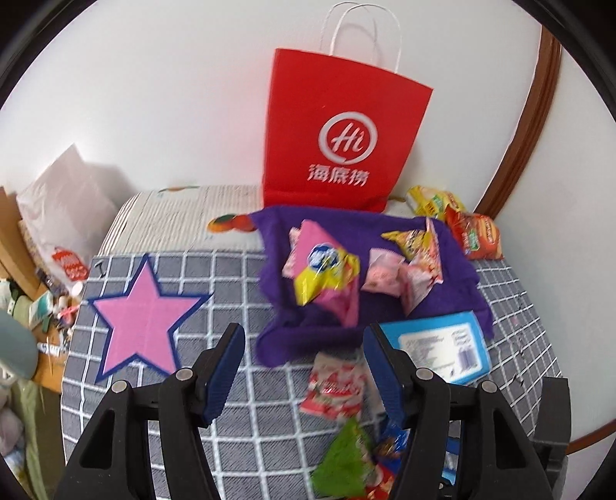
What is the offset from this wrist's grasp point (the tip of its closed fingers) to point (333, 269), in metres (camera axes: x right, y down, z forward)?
(0.033, -0.033, 0.126)

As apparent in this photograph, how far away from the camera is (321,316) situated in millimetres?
267

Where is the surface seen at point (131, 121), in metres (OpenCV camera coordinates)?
(-0.313, -0.266, 0.281)

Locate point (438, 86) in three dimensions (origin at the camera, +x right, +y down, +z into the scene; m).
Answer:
(0.279, -0.372, 0.317)

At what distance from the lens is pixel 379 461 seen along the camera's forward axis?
167mm

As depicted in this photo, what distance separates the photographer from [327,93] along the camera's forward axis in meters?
0.24

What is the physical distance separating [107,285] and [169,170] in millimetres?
256

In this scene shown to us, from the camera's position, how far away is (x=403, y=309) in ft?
0.99

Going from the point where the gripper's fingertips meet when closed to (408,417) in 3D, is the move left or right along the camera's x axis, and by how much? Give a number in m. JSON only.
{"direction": "right", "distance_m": 0.034}

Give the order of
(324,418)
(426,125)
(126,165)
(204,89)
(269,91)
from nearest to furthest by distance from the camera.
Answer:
(324,418), (269,91), (204,89), (126,165), (426,125)

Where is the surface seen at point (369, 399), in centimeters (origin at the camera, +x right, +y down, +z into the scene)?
(7.4, 14.5, 22.5)

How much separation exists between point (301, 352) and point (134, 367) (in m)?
0.19

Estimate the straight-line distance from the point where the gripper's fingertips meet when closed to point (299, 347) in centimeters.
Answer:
11.7

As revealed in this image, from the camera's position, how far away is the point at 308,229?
0.943ft

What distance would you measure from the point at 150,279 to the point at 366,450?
0.32 metres

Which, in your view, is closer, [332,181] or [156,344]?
[156,344]

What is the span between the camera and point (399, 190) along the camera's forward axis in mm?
526

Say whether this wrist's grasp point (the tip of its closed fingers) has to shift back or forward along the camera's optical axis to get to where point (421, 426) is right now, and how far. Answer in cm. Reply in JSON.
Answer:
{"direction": "back", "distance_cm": 8.1}

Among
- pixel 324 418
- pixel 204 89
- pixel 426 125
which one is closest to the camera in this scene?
pixel 324 418

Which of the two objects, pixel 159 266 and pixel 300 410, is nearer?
pixel 300 410

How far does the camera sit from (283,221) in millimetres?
342

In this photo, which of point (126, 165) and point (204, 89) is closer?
point (204, 89)

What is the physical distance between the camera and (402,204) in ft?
1.63

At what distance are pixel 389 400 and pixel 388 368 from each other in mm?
13

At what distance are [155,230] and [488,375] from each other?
579 millimetres

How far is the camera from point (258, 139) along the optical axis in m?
0.38

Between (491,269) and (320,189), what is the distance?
16.57 inches
